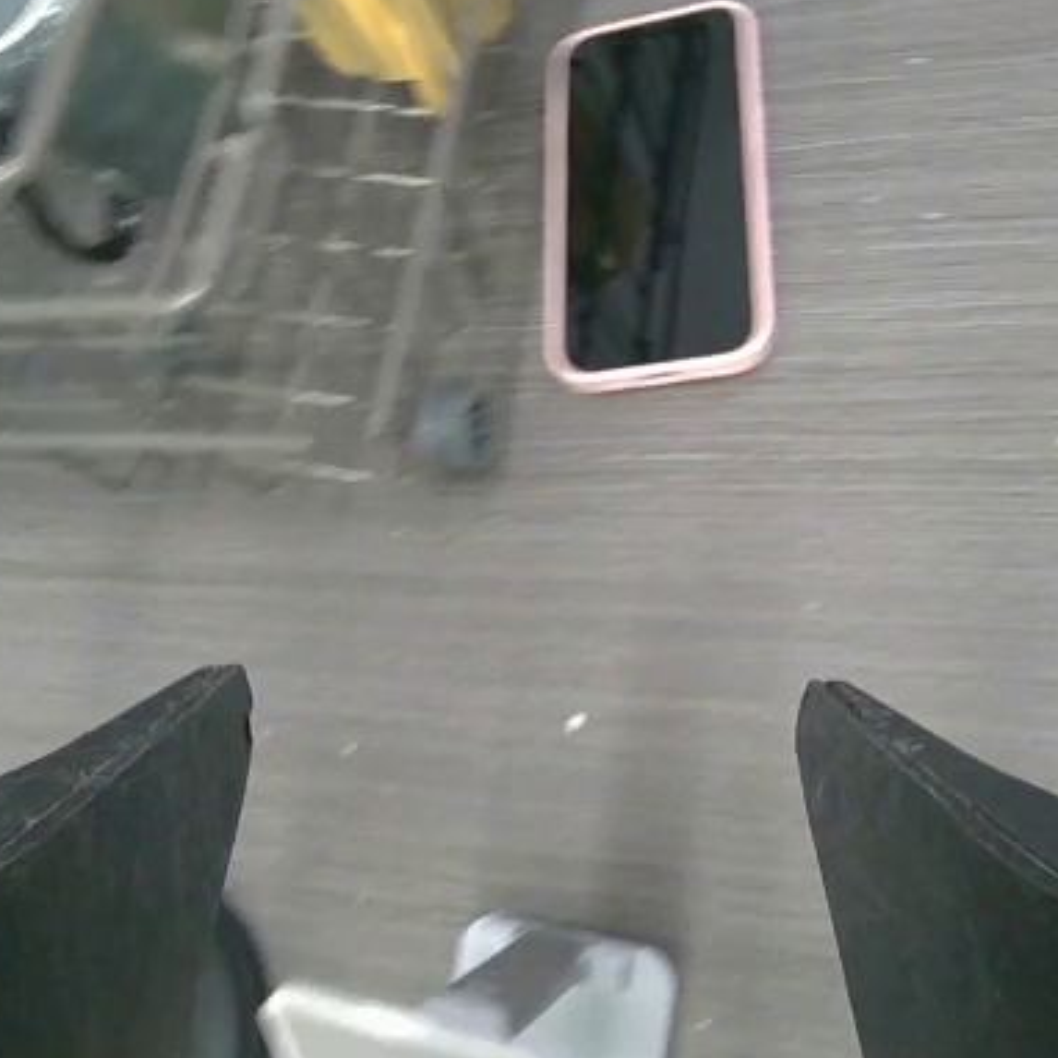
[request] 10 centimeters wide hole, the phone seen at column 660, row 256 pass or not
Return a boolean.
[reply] true
